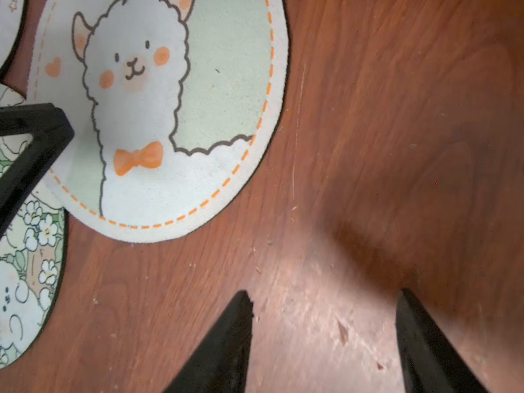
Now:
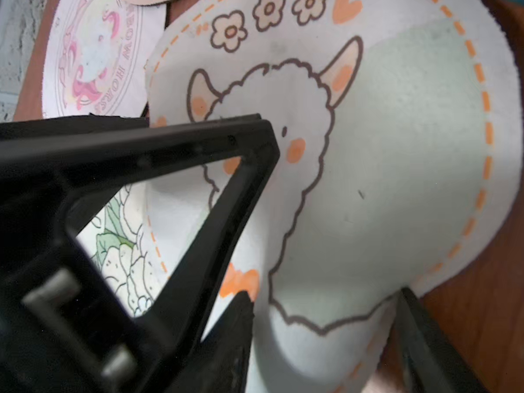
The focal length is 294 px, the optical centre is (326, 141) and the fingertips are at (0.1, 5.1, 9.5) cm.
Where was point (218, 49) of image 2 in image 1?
out of view
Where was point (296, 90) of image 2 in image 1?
[151, 12]
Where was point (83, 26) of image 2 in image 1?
out of view
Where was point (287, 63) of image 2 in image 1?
out of view
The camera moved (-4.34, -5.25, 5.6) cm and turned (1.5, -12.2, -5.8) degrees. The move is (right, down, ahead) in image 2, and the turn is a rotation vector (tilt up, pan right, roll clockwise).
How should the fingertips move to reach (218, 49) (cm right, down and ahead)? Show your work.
In image 1: out of view, so can't triangulate
Depth: about 14.2 cm
Right of the camera: about -5.2 cm
Down from the camera: about -4.1 cm
From the fingertips = (right, down, depth) - fingertips = (-5.2, -4.1, 14.2) - (0.1, 5.1, 9.5) = (-5.3, -9.2, 4.7) cm
Between the fingers? no
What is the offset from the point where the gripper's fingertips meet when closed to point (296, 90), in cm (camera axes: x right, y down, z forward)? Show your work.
In image 1: (151, 12)
Lens distortion: small, but non-square pixels can throw off triangulation
Depth: about 11.8 cm
Right of the camera = (x - centre x) * depth / focal length = (296 - 326) * 11.8 / 294 = -1.2 cm
Down from the camera = (y - centre y) * depth / focal length = (90 - 141) * 11.8 / 294 = -2.0 cm
From the fingertips = (right, down, depth) - fingertips = (-1.2, -2.0, 11.8) - (0.1, 5.1, 9.5) = (-1.3, -7.1, 2.3) cm
Between the fingers? no
